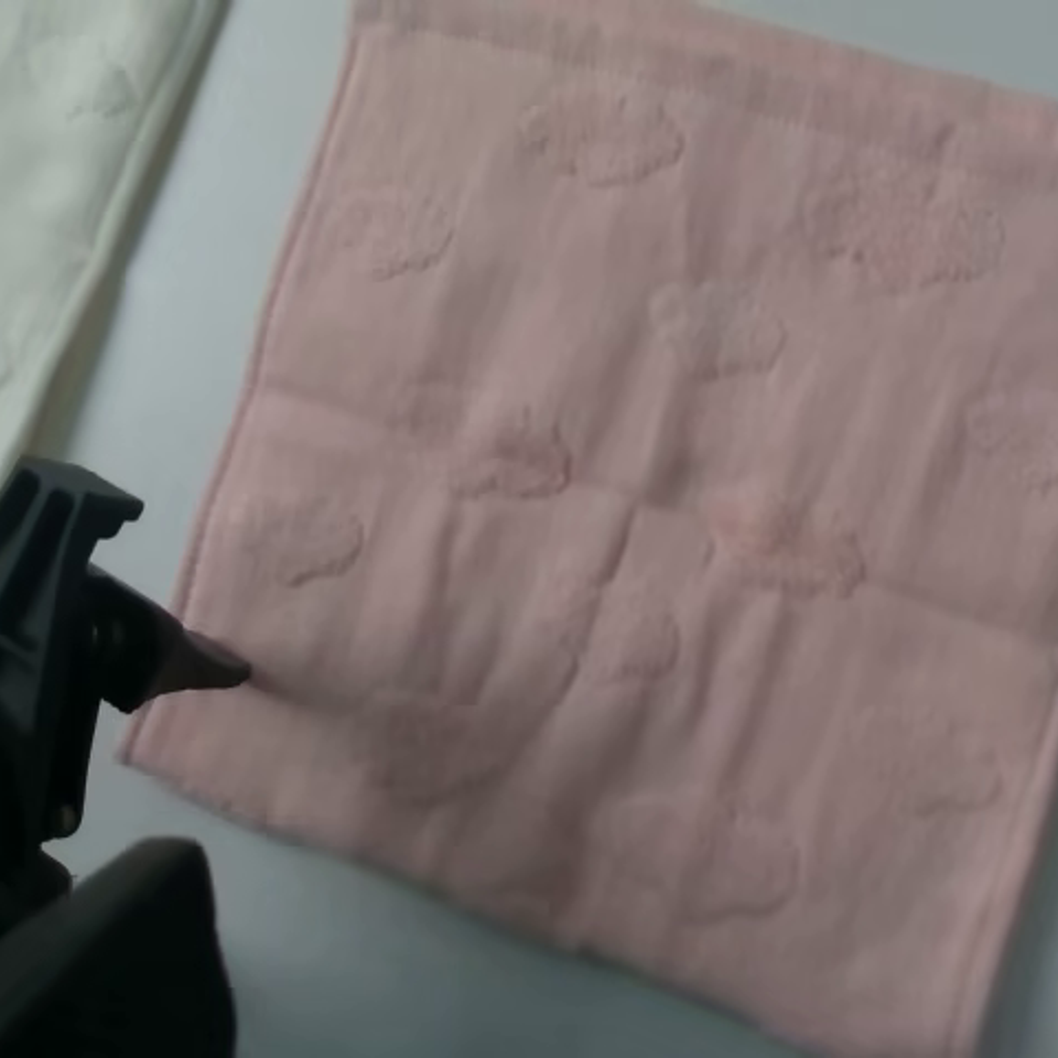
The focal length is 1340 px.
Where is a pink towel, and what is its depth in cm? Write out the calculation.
Pixel: (713, 554)
Opposite edges: (519, 927), (837, 44)
Apparent size = sqrt((837 - 519)^2 + (927 - 44)^2) = 939 px
True size: about 25.5 cm
Distance from the camera = focal length * true size / apparent size = 1340 * 25.5 / 939 = 36.4 cm
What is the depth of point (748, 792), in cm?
35.9
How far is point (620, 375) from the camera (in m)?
0.368
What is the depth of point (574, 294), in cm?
37.1
